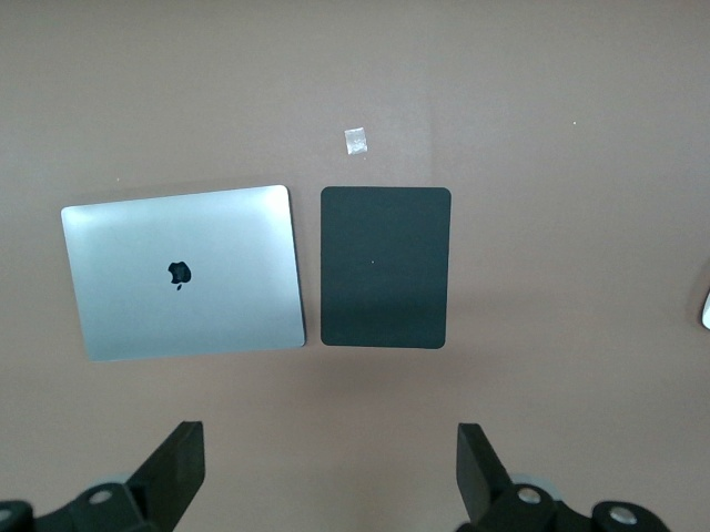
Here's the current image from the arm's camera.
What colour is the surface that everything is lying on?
The surface is a beige-brown colour.
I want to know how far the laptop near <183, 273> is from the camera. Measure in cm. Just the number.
56.3
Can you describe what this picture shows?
Seen from above, a closed silver laptop and a dark rectangular pad lie side by side on a plain beige-brown surface, with a small shiny piece above the pad, part of a white object at the right edge and two black gripper fingers at the bottom.
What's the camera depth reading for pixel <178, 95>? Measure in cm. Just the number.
54.2
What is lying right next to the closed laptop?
A dark rectangular pad with rounded corners is lying to the right of the laptop.
